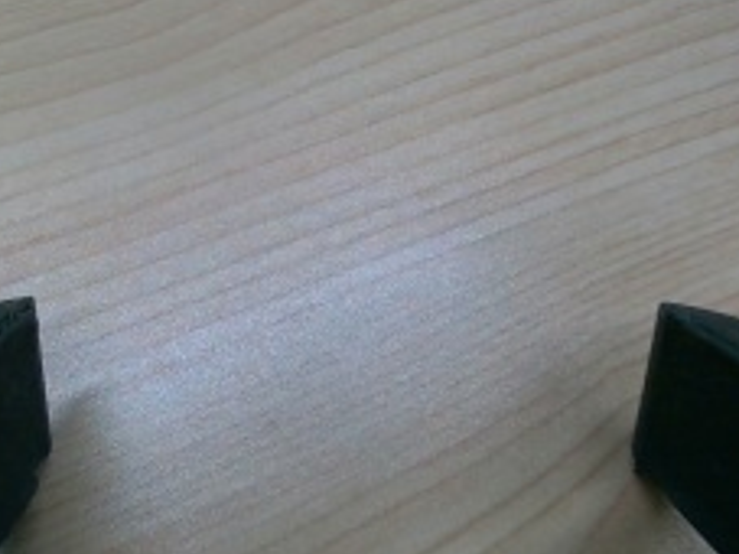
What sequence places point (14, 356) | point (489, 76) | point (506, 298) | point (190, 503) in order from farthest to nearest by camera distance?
point (489, 76) → point (506, 298) → point (190, 503) → point (14, 356)

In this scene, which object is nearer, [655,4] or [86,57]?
[86,57]

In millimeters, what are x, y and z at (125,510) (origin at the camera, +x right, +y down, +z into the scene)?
(-35, 34, 97)

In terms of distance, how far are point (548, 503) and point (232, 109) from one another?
87mm

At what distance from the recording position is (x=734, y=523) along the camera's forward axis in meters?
0.081

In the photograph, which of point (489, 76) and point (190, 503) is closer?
point (190, 503)

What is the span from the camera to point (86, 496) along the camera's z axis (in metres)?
0.097

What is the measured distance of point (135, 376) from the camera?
106 mm

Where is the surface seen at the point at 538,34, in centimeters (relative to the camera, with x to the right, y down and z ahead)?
(3.3, -4.9, 14.9)

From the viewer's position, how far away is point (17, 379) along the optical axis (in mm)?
78

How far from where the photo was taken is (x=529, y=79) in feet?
0.469

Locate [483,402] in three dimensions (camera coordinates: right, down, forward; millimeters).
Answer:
(17, 20, 112)

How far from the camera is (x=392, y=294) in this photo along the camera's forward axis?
0.389 feet

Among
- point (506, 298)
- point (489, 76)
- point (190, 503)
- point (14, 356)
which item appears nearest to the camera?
point (14, 356)

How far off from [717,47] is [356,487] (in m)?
0.115

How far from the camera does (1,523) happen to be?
0.243ft

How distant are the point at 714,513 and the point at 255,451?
0.193 ft

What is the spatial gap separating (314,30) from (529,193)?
5.4 centimetres

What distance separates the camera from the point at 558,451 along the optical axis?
111mm

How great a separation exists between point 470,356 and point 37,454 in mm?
67

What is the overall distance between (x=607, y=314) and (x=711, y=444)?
0.040 meters

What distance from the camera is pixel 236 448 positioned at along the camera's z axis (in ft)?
0.339

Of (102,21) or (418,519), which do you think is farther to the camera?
(102,21)
